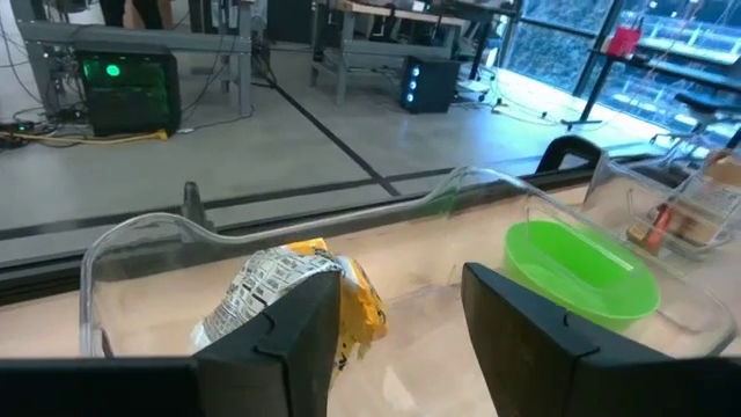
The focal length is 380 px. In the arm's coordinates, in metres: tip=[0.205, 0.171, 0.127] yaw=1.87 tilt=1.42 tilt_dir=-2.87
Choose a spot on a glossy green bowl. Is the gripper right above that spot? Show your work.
Glossy green bowl: at (579, 272)
Spot straight below the gripper: below the picture
Gap right in the picture ≈ 0.209 m
Gap up in the picture ≈ 0.196 m
Picture right, in the arm's axes = (cos(yaw), sin(yaw)) = (cos(1.87), sin(1.87)) = (-0.295, 0.956)
Picture up, in the arm's axes = (-sin(yaw), cos(yaw)) = (-0.956, -0.295)
Move = gap right * picture right + gap up * picture up = 0.209 * (-0.295, 0.956) + 0.196 * (-0.956, -0.295) = (-0.249, 0.142) m
Goal = tip + move = (0.205, 0.171) + (-0.249, 0.142) = (-0.044, 0.313) m
Length of the move = sqrt((-0.249)^2 + 0.142^2) = 0.287 m
Lined up (within 0.02 m)? 0.287 >= 0.02, so no
